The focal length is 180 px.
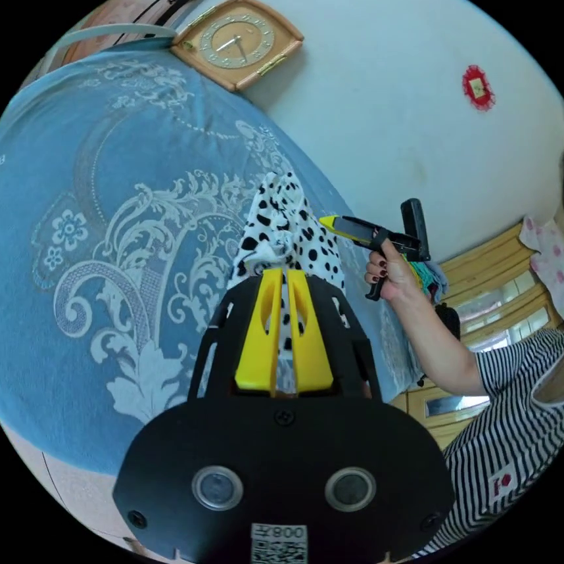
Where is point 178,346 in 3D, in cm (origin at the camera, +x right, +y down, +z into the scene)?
(-10.5, 6.5, 16.4)

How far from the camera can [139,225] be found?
169mm

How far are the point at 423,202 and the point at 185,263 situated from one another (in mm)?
1498

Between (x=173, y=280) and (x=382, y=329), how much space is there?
0.835m

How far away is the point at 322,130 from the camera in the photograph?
2.358 feet

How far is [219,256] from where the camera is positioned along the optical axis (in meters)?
0.248

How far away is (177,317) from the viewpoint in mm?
175

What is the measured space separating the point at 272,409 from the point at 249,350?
28 millimetres

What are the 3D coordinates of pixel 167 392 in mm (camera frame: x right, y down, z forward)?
(-107, 103, 136)

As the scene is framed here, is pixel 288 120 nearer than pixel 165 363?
No

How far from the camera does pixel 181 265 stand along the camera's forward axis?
19.8cm

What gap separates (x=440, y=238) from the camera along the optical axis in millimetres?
1330

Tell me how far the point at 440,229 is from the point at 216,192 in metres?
1.812

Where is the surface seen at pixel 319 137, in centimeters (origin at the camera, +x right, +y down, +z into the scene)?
(18.6, -72.8, 75.2)

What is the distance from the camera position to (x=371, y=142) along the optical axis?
29.15 inches

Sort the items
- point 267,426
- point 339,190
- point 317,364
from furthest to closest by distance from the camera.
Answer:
1. point 339,190
2. point 317,364
3. point 267,426

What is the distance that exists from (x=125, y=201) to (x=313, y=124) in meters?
0.922

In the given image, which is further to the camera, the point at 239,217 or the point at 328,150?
the point at 328,150

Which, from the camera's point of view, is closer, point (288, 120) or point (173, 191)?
point (173, 191)

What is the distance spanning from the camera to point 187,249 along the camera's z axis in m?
0.210

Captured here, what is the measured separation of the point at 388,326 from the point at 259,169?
91.7 cm

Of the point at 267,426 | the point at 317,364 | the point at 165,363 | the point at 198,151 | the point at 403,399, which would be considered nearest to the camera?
the point at 267,426

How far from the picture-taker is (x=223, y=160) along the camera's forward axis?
0.325 meters
